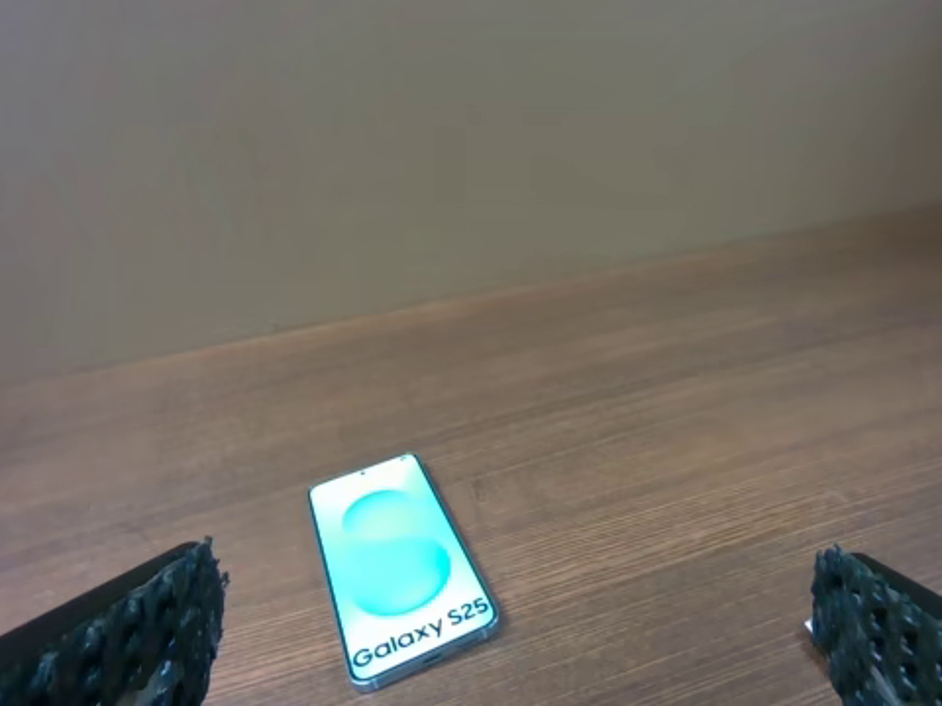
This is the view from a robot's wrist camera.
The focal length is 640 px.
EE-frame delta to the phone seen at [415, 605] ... Left by 2.1 inches, down by 6.5 inches, forward by 5.8 inches
